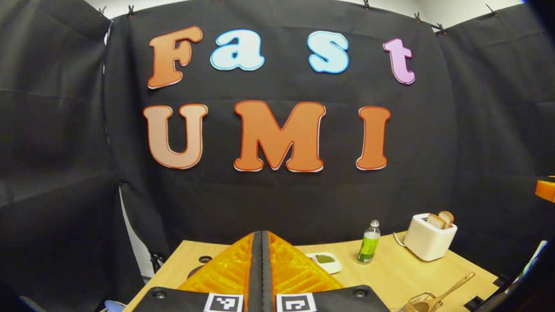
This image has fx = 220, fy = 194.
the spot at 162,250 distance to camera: 994 mm
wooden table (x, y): 396,279
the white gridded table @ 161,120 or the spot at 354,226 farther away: no white gridded table in view
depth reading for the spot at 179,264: 655 mm
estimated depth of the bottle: 644 mm
